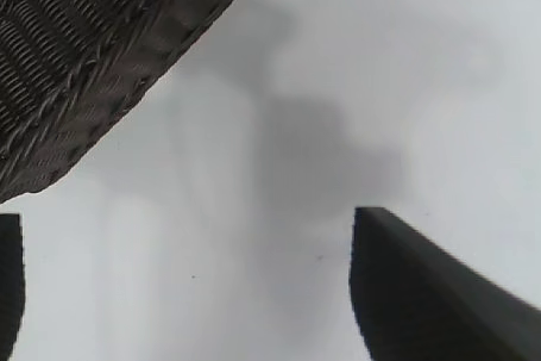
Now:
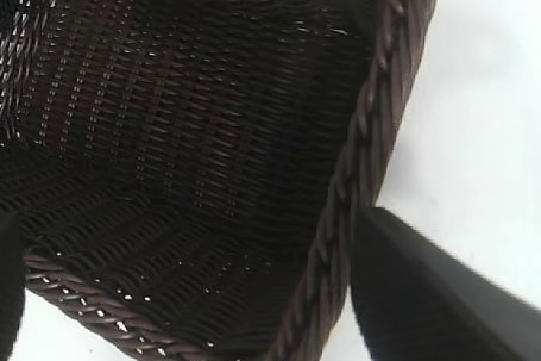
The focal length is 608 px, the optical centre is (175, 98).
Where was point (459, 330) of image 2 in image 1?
on the gripper
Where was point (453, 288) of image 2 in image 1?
on the gripper
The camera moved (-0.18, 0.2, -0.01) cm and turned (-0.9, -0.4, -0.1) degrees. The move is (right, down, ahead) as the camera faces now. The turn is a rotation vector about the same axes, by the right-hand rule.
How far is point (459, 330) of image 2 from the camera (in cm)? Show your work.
Match in image 1: it moves with the camera, so can't triangulate
Depth ≈ 8.0 cm
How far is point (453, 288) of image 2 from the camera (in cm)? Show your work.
Match in image 1: it moves with the camera, so can't triangulate
Depth ≈ 8.7 cm
